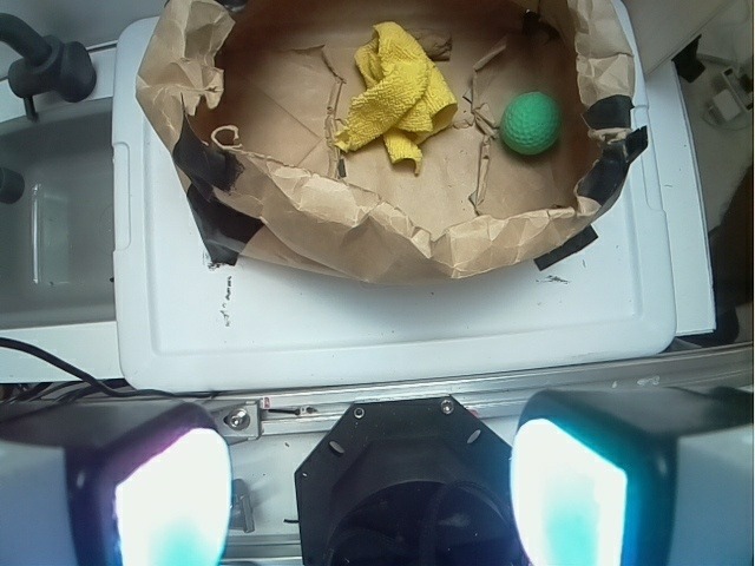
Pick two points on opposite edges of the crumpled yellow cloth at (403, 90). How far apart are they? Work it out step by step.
Physical size ~ 7.5 cm
Edges: (387, 151), (417, 40)
Size in pixels = sqrt((417 - 387)**2 + (151 - 40)**2) = 115 px
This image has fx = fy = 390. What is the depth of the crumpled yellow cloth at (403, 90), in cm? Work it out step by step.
Distance from the camera = focal length * physical size / size in pixels = 390 * 7.5 / 115 = 25.4 cm
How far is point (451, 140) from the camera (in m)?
0.293
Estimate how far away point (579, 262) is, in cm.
29.0
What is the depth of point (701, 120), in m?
0.298
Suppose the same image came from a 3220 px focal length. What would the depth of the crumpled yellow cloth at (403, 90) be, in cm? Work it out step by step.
Distance from the camera = focal length * physical size / size in pixels = 3220 * 7.5 / 115 = 210.0 cm
